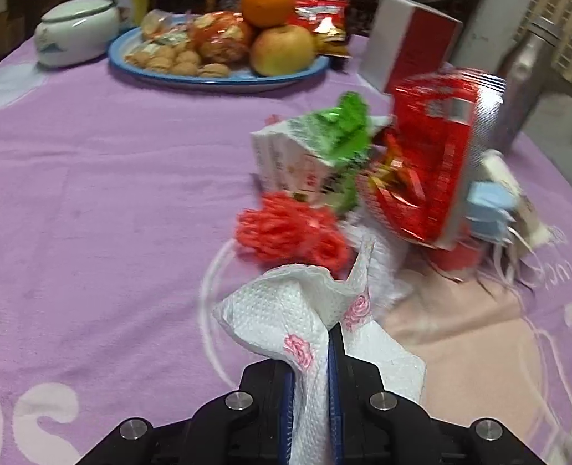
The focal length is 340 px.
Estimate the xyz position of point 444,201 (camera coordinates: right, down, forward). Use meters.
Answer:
(0.084, -0.017, 0.168)

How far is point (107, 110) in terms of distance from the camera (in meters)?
0.311

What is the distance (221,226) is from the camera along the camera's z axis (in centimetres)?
23.1

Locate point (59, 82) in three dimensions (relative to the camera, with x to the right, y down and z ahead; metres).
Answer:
(-0.301, -0.199, 0.346)

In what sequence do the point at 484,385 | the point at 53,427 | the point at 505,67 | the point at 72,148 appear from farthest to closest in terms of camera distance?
the point at 505,67 → the point at 72,148 → the point at 484,385 → the point at 53,427

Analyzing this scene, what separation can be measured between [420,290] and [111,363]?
0.201m

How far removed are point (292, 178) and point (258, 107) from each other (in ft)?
0.532

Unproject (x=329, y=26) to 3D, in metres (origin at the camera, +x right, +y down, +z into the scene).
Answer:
(0.058, -0.304, 0.436)

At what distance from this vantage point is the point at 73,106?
309 mm

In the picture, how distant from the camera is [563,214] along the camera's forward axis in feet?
1.130

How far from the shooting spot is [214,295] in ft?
0.639

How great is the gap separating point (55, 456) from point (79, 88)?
1.270 feet

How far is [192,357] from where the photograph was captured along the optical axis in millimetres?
167

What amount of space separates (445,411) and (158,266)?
0.637 feet

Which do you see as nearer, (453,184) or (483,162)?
(453,184)

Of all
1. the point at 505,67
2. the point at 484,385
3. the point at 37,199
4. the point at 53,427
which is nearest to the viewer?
the point at 53,427

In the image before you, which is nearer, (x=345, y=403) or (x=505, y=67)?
(x=345, y=403)

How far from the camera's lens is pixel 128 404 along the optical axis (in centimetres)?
14.3

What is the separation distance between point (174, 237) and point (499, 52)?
5.591 ft

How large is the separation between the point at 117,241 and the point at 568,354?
0.362 metres

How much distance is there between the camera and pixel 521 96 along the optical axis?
335 millimetres

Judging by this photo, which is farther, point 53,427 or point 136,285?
point 136,285

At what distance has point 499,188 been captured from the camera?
0.679ft
